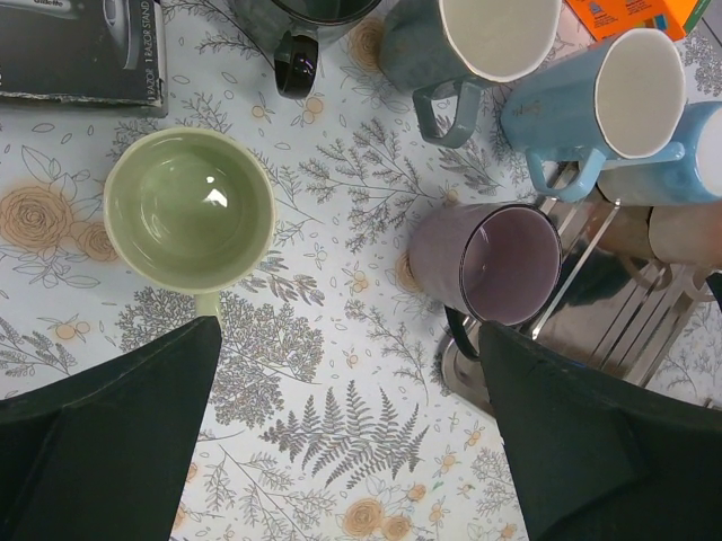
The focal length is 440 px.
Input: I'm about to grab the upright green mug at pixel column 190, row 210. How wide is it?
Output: 8.6 centimetres
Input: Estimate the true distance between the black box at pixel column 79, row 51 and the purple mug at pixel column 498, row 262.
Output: 32.6 centimetres
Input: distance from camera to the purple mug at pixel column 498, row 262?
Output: 38.0 centimetres
